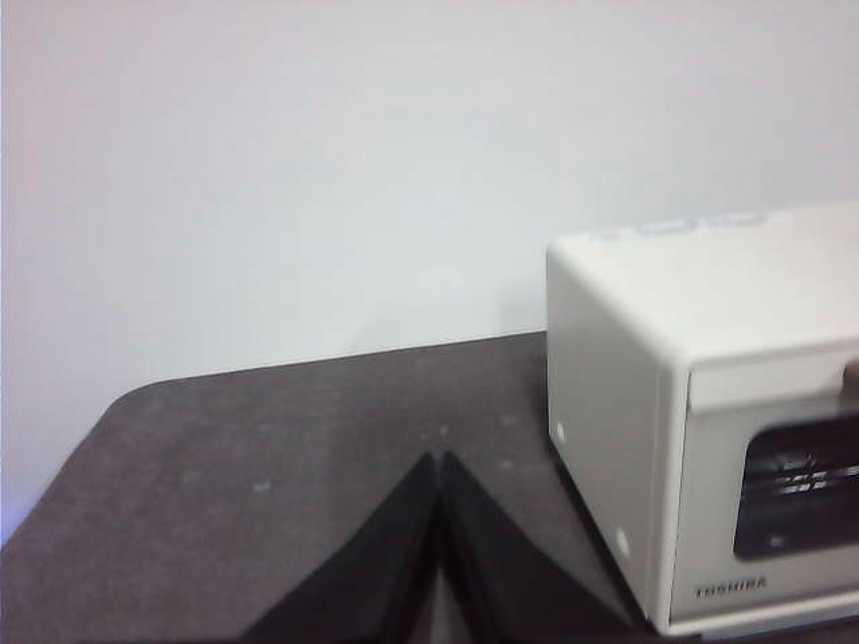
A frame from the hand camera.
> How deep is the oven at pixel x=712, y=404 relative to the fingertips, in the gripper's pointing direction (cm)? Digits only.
14.3
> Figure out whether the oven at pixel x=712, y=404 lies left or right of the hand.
right
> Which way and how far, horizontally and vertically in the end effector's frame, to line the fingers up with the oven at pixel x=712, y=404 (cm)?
12.3 right, then 6.2 down
